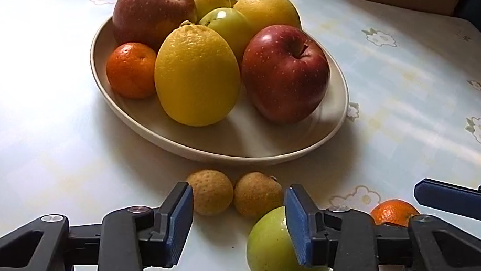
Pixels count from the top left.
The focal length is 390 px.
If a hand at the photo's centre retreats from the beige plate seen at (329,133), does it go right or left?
Left.
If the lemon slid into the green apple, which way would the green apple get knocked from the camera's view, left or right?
Right.
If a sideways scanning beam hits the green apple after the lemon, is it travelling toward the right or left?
Right.
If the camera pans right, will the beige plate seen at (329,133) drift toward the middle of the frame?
Yes.
